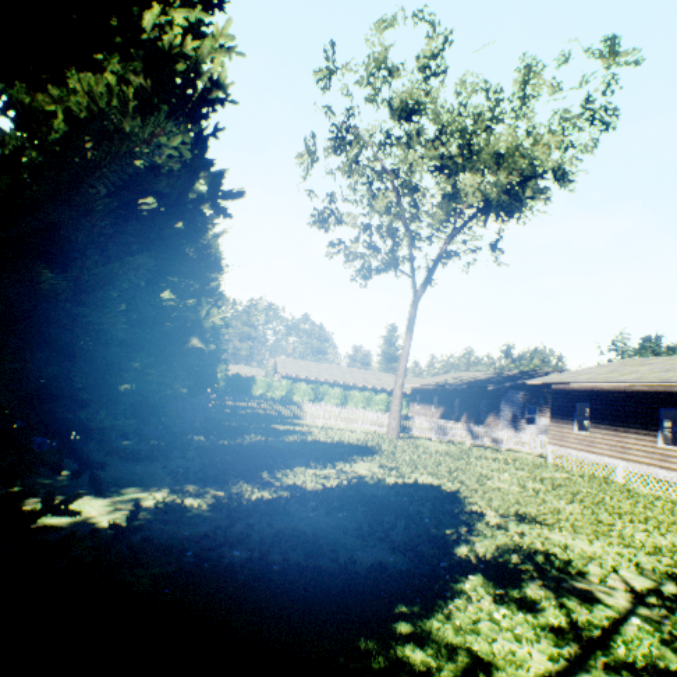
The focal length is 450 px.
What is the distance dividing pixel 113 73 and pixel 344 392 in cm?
4891

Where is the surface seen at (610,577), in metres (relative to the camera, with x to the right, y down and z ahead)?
(4.29, 3.77, 7.15)

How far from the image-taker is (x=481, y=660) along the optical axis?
4113 mm

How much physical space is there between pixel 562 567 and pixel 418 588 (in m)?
3.28

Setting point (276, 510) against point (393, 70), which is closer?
point (276, 510)

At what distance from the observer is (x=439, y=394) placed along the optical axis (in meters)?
45.5

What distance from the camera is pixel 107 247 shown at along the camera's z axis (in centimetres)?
115

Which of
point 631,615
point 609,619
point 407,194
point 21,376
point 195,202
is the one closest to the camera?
point 21,376

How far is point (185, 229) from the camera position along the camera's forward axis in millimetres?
2846

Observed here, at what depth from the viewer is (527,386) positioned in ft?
114

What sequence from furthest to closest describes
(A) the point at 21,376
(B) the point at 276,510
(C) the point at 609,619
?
(B) the point at 276,510
(C) the point at 609,619
(A) the point at 21,376

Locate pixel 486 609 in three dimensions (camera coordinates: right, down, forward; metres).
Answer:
(1.66, 3.04, 5.09)

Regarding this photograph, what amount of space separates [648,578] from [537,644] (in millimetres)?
4123

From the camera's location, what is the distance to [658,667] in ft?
15.0

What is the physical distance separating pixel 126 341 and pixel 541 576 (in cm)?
811

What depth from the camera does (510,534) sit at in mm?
8591

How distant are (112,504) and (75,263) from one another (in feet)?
21.6

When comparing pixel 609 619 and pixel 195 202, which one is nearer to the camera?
pixel 195 202

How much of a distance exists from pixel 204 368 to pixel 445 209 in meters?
18.7

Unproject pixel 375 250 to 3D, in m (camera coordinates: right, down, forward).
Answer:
(2.21, -5.34, 26.84)

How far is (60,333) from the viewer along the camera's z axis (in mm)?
3381

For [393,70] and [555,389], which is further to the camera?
[555,389]

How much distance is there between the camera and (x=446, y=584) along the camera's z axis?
576cm
